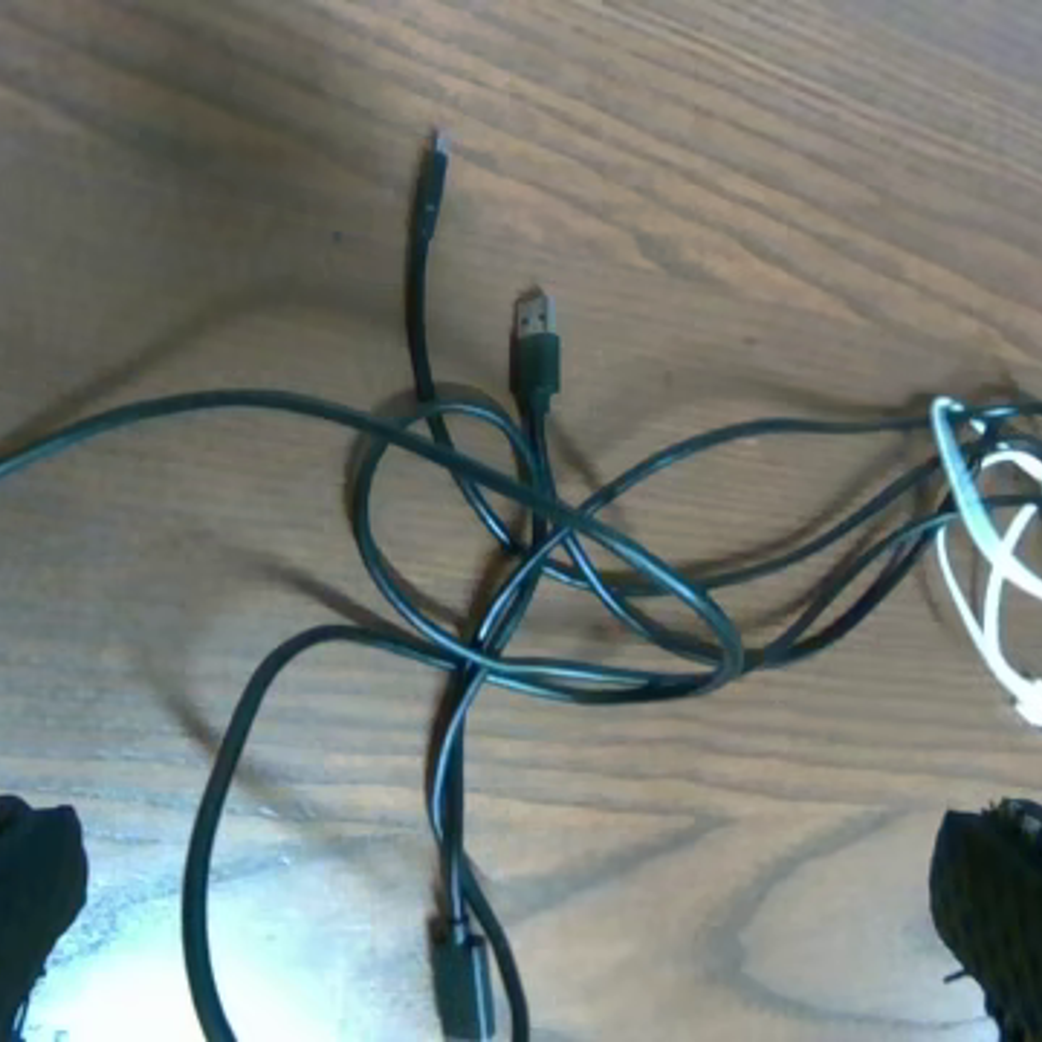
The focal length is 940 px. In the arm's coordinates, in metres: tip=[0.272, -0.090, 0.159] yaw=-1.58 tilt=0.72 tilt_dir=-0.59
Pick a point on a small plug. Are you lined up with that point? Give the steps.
Small plug: pixel (539, 334)
Going straight down, the gripper lands at: (227, 723)
Error right in the image ≈ 0.086 m
Error up in the image ≈ 0.117 m
Image right, in the arm's axes = (cos(yaw), sin(yaw)) = (cos(-1.58), sin(-1.58)) = (-0.009, -1.000)
Image up, in the arm's axes = (-sin(yaw), cos(yaw)) = (1.000, -0.009)
Move = error right × image right + error up × image up = 0.086 × (-0.009, -1.000) + 0.117 × (1.000, -0.009) = (0.116, -0.087) m
New position = tip + move = (0.272, -0.090) + (0.116, -0.087) = (0.388, -0.177) m
Distance to move = √(0.116² + (-0.087)²) = 0.145 m
Lined up (within 0.02 m)? 0.145 ≥ 0.02, so no
